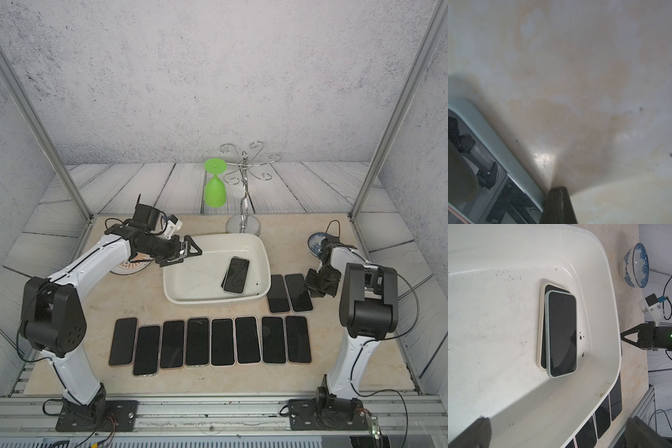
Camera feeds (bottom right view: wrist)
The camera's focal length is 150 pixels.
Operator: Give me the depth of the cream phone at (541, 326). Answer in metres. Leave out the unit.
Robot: 0.263
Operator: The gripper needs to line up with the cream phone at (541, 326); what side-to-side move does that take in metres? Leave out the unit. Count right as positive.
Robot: -0.019
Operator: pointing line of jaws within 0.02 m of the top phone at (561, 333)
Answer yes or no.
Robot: No
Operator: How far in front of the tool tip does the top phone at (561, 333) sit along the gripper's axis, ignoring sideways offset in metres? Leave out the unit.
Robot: 0.188
